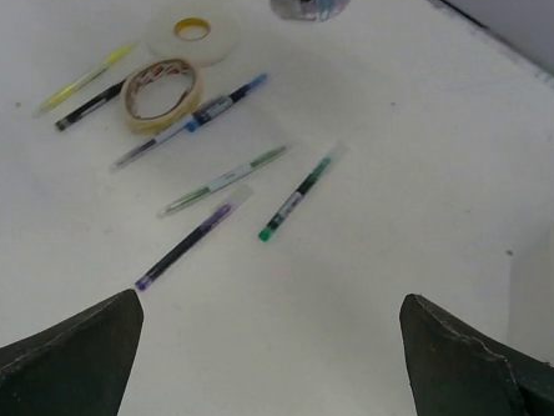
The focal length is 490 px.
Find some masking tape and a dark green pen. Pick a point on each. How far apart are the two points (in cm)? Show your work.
Masking tape: pixel (167, 68), depth ≈ 54.8 cm
Dark green pen: pixel (338, 149), depth ≈ 51.1 cm
Difference in the image plane ≈ 21.3 cm
Depth difference = 54.8 − 51.1 = 3.7 cm
Distance = √(difference in the image plane² + depth difference²) = √(21.3² + 3.7²) = 21.6 cm
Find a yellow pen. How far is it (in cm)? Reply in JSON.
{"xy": [68, 91], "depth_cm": 53.2}
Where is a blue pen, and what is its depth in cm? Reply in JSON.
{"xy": [217, 105], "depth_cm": 52.5}
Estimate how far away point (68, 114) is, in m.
0.518
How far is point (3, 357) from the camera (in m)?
0.092
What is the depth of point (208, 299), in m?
0.426
